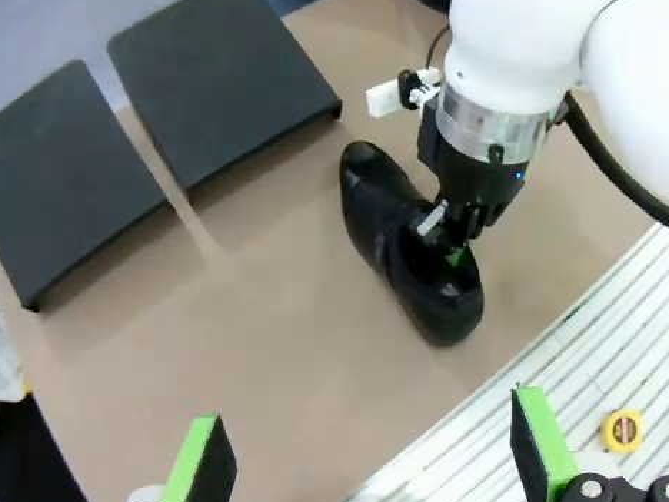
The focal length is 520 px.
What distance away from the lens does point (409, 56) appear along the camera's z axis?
719mm

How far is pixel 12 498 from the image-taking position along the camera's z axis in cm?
95.9

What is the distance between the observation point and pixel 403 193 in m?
0.552

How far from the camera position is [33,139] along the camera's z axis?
558mm

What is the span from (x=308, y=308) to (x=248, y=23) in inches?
14.46

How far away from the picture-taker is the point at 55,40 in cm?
206.2

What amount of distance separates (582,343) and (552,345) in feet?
0.157

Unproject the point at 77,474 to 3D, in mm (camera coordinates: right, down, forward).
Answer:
(-294, 249, 503)

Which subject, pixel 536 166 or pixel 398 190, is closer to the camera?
pixel 398 190

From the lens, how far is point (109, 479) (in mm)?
501

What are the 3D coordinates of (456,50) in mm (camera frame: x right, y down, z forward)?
(81, -135, 327)

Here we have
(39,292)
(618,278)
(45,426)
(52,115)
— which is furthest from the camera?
(45,426)

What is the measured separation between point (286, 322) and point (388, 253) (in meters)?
0.140

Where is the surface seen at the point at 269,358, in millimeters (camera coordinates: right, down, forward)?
(-71, 116, 553)

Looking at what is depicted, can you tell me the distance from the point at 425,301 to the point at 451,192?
4.97 inches

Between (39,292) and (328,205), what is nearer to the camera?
(39,292)

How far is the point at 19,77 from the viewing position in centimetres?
197.9

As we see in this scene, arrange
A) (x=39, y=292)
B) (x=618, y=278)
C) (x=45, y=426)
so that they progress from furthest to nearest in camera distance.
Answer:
(x=45, y=426), (x=618, y=278), (x=39, y=292)

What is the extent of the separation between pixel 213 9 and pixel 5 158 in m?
0.326

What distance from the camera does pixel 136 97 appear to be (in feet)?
1.922

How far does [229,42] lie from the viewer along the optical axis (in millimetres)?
613

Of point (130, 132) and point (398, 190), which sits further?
point (130, 132)

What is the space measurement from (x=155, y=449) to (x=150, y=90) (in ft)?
1.364
